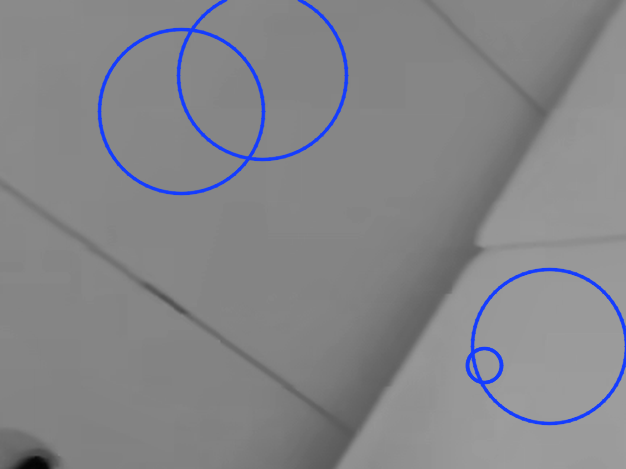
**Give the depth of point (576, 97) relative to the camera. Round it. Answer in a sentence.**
I'd estimate 87 cm.

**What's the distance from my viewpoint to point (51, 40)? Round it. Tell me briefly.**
76 cm.

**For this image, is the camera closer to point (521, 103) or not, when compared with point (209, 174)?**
No.

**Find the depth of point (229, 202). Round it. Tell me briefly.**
Roughly 81 cm from the viewpoint.

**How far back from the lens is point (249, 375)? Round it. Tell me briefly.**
Maybe 82 cm.

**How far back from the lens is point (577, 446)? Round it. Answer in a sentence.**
The depth is 53 cm.

